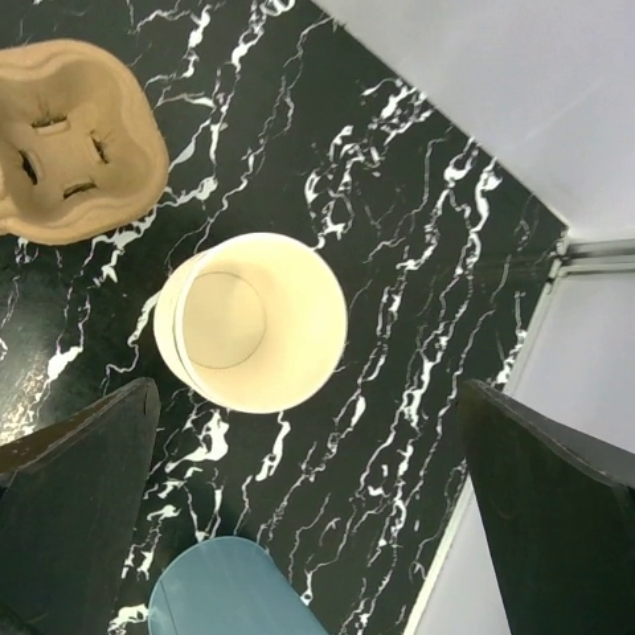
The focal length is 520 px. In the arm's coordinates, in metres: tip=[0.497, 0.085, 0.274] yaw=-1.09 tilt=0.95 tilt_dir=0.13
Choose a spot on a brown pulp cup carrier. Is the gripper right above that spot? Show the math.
Brown pulp cup carrier: pixel (40, 148)
Where the gripper would land: (157, 350)
Error right in the image ≈ -0.077 m
Error up in the image ≈ 0.129 m
Image right, in the arm's axes = (cos(yaw), sin(yaw)) = (cos(-1.09), sin(-1.09)) = (0.462, -0.887)
Image up, in the arm's axes = (-sin(yaw), cos(yaw)) = (0.887, 0.462)
Move = error right × image right + error up × image up = -0.077 × (0.462, -0.887) + 0.129 × (0.887, 0.462) = (0.079, 0.128) m
Goal = tip + move = (0.497, 0.085) + (0.079, 0.128) = (0.576, 0.213) m
Distance to move = √(0.079² + 0.128²) = 0.150 m
Lined up (within 0.02 m)? 0.150 ≥ 0.02, so no
